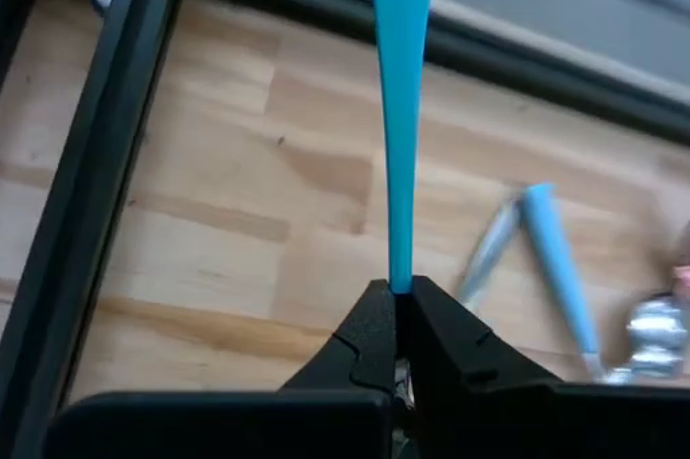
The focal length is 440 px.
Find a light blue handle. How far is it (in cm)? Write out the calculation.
Pixel: (539, 207)
Edges: (534, 185), (584, 353)
Size in the image = √((584 - 534)² + (353 - 185)²) = 175 px
True size ≈ 8.9 cm
Depth = focal length · true size / size in the image = 440 · 8.9 / 175 = 22.4 cm
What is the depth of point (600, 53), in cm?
26.1
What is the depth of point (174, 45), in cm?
19.5
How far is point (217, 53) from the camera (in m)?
0.200
